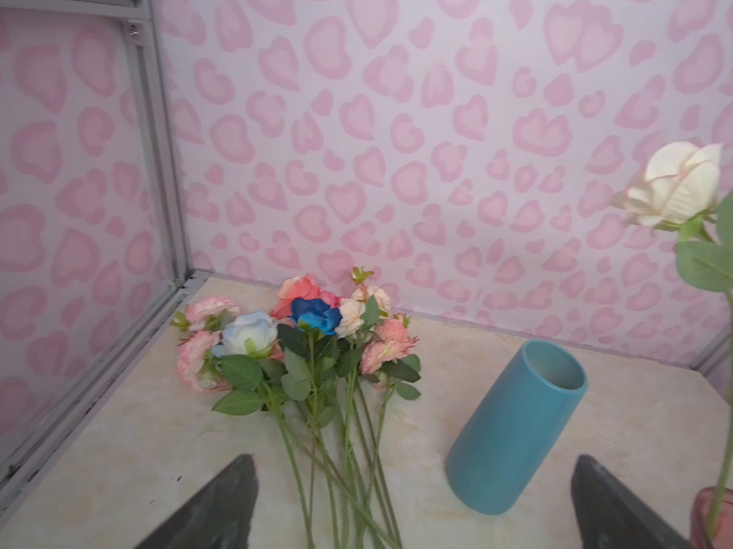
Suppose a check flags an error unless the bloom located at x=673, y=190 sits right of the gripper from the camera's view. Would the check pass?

Yes

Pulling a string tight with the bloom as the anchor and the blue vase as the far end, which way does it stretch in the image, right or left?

Left

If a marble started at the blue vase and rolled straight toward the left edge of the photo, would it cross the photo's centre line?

Yes

